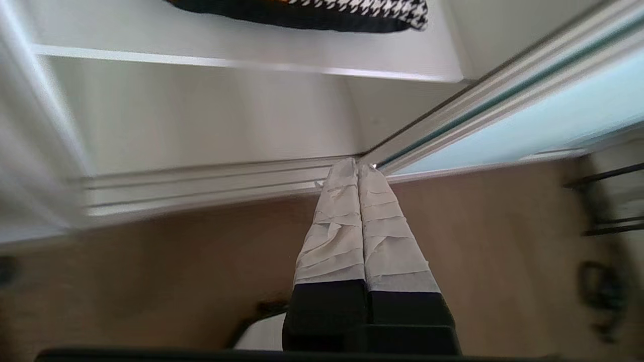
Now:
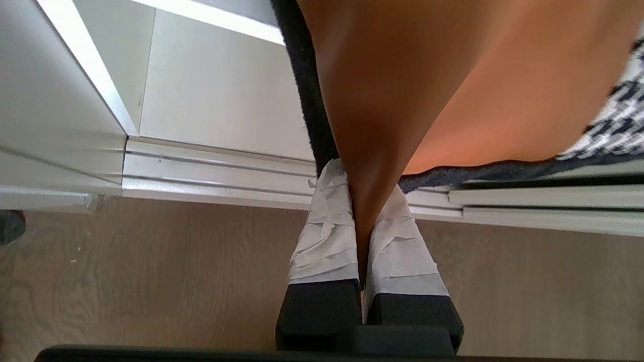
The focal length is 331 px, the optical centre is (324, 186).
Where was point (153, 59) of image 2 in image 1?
[93, 115]
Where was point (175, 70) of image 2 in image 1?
[111, 119]
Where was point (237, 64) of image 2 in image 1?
[157, 105]
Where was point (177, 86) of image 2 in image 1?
[115, 130]
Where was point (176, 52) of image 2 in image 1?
[109, 106]
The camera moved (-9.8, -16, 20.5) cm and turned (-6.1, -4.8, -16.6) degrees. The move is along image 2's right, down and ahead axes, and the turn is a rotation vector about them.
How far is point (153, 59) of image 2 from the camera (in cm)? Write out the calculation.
In image 1: (93, 115)
Lens distortion: small
Without the rotation = (93, 115) rotated by (6.1, 4.8, 16.6) degrees = (158, 23)
Shift in y = 23 - 59 = -36 px
Pixels from centre = 23 - 186 = -163 px
Depth = (focal length * move down - pixels from centre * move ahead) / shift = (331 * (-16) - (-163) * 20.5) / (-36) = (-5296 - (-3341.5)) / (-36) = -1954.5 / (-36) = 54.3 cm
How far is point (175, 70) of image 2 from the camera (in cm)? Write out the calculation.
In image 1: (111, 119)
Lens distortion: small
Without the rotation = (111, 119) rotated by (6.1, 4.8, 16.6) degrees = (173, 32)
Shift in y = 32 - 70 = -38 px
Pixels from centre = 32 - 186 = -154 px
Depth = (focal length * move down - pixels from centre * move ahead) / shift = (331 * (-16) - (-154) * 20.5) / (-38) = (-5296 - (-3157)) / (-38) = -2139 / (-38) = 56.3 cm
